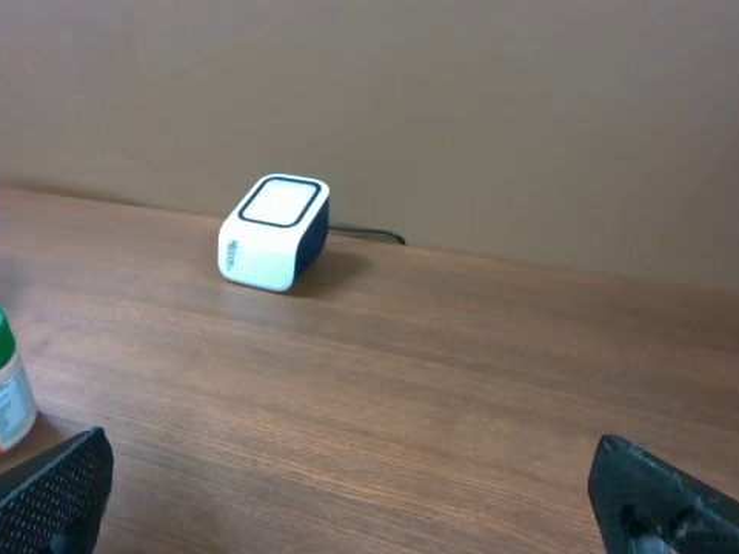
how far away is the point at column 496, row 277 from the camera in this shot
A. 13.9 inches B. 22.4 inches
B
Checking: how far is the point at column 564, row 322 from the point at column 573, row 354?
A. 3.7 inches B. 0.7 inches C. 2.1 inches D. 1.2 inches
C
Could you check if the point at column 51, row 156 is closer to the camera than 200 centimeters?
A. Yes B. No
A
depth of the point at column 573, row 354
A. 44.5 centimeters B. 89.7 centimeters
A
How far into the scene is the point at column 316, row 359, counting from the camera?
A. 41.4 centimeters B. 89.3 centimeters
A
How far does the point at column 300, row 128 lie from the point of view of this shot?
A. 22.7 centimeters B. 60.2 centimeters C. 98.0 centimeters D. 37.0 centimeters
B
